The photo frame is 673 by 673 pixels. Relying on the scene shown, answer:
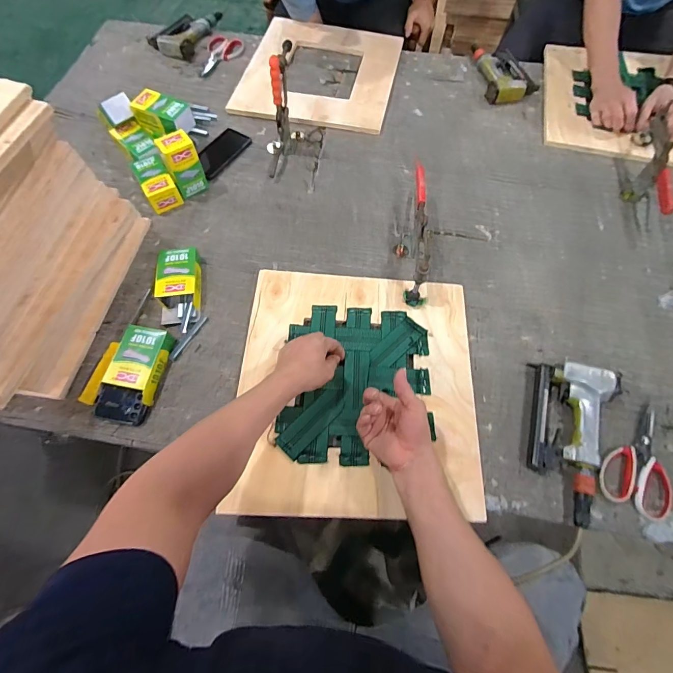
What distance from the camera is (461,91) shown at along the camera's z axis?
1.00 meters

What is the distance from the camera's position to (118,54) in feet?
3.53

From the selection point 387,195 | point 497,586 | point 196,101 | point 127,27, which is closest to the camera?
point 497,586

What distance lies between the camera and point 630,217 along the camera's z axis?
32.35 inches

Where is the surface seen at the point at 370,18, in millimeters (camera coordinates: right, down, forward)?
(104, -976, 1140)

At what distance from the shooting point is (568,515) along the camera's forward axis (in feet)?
1.84

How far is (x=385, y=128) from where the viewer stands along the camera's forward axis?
0.94 meters

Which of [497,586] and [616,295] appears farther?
[616,295]

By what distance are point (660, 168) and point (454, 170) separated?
16.27 inches

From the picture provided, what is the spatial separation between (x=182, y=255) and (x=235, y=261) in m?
0.10

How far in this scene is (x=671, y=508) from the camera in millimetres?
563

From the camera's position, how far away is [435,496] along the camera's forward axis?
0.48 metres

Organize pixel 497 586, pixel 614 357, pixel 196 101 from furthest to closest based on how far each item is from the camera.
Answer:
pixel 196 101 → pixel 614 357 → pixel 497 586

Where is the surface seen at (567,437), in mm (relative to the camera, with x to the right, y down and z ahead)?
(380, 166, 611)

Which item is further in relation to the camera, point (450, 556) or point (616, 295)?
point (616, 295)

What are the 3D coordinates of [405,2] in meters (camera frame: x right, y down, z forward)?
(0.215, -1.038, 1.155)

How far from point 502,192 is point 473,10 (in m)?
1.38

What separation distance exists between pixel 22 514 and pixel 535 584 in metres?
1.30

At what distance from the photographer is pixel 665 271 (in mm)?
757

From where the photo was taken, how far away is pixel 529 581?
20.83 inches

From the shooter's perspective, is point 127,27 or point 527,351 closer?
point 527,351

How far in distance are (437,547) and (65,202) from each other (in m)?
0.79

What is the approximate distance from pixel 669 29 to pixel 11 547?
2498 millimetres
